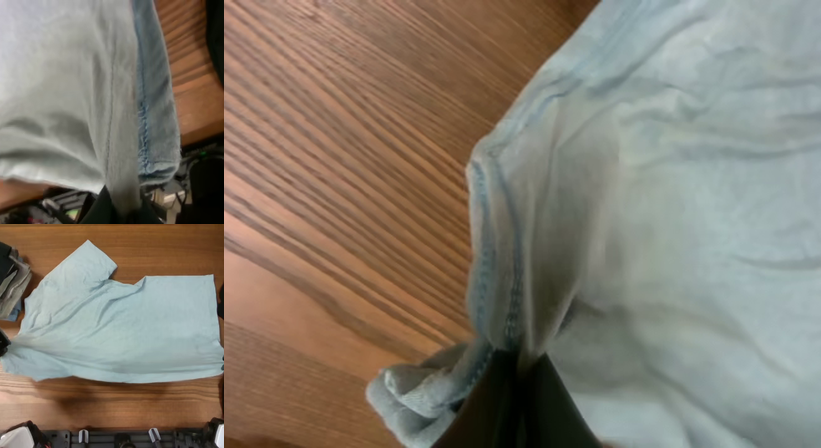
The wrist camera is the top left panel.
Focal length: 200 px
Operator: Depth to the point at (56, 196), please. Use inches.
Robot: Depth: 17.9 inches.
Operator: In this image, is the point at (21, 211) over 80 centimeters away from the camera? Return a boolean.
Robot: false
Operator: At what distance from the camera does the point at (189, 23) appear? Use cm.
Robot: That's 20.3 centimeters.
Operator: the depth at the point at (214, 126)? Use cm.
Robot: It's about 26.8 centimeters away.
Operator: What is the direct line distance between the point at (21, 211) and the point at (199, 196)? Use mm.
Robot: Roughly 456 millimeters in a straight line.
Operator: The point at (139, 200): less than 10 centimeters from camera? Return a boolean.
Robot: true
